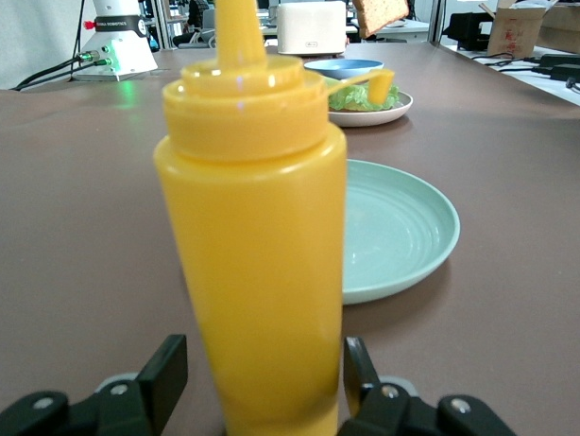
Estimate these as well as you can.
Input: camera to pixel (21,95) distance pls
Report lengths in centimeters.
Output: 82.7
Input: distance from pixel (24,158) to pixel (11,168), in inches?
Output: 1.5
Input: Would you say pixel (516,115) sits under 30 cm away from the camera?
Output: No
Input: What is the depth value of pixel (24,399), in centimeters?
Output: 10.4
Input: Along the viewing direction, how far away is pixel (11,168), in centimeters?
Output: 44.6
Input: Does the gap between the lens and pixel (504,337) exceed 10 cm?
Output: Yes
